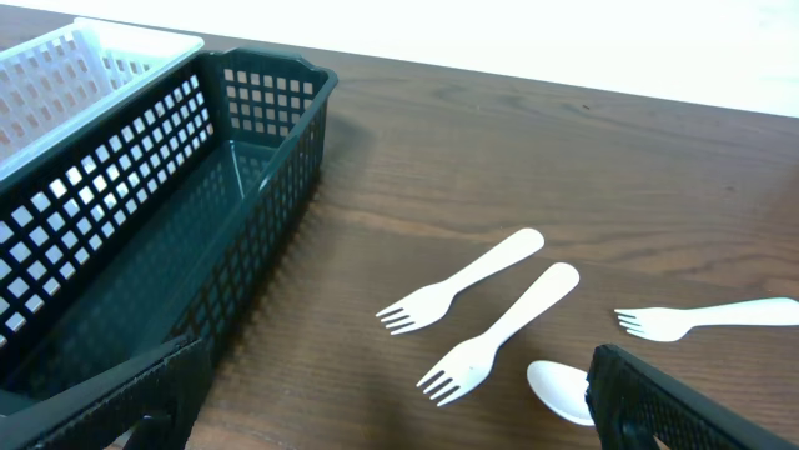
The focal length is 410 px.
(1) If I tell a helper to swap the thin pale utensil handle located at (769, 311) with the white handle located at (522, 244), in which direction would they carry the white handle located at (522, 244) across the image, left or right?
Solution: right
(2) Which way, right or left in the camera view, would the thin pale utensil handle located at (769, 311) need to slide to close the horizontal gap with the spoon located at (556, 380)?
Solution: left
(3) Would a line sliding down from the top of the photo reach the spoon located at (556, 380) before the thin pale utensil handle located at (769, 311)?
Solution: no
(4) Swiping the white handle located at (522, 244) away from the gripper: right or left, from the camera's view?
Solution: right
